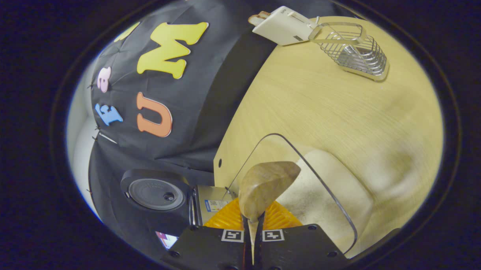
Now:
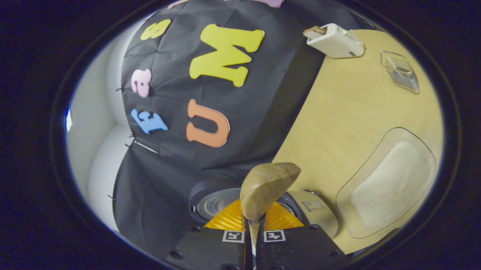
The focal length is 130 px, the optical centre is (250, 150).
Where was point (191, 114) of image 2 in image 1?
[139, 106]
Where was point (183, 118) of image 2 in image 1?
[134, 110]
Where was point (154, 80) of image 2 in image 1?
[112, 76]
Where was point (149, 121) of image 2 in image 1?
[108, 114]
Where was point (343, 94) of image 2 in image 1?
[280, 84]
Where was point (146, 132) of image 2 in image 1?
[107, 123]
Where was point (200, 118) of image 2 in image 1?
[147, 109]
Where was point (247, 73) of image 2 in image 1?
[186, 65]
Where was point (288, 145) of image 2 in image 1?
[226, 137]
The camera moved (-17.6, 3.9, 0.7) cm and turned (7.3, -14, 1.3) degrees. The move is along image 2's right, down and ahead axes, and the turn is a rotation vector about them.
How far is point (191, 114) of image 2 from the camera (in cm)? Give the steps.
In image 1: (139, 106)
Lens distortion: too large to triangulate
Depth ≈ 71.5 cm
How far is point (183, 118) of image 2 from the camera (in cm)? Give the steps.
In image 1: (134, 110)
Lens distortion: too large to triangulate
Depth ≈ 73.6 cm
